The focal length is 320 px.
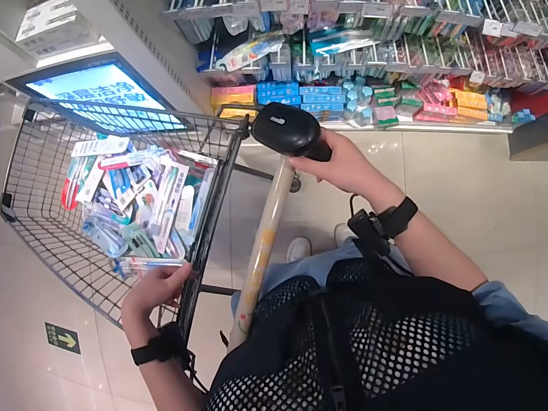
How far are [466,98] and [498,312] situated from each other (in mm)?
1164

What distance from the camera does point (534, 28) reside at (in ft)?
1.67

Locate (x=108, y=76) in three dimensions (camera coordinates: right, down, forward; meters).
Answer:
(-0.508, -0.360, 0.810)

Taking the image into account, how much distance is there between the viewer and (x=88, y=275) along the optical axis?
2.270ft

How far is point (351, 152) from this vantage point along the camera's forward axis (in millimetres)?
400

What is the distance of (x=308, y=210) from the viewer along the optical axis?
138.3cm

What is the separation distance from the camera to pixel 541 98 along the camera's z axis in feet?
3.27

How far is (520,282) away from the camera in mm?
1428

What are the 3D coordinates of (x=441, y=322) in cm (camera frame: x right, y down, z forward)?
(13.3, 10.0, 22.7)

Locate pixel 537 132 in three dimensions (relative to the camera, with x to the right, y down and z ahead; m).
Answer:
(1.268, -0.332, 1.147)

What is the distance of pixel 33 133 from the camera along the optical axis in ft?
2.55

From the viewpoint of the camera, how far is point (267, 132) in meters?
0.42

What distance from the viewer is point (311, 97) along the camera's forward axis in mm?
1198
